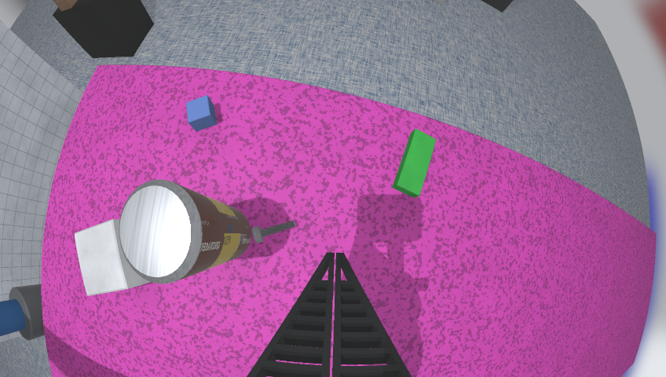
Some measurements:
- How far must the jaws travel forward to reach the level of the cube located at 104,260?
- approximately 1.4 cm
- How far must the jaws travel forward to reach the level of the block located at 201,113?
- approximately 13.1 cm
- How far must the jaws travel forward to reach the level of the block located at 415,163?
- approximately 14.7 cm
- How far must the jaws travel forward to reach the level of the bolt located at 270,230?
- approximately 9.7 cm
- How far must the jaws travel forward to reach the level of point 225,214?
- approximately 3.8 cm
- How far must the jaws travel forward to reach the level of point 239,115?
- approximately 16.1 cm
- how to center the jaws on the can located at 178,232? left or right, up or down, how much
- 7.3 cm left, 1.9 cm up
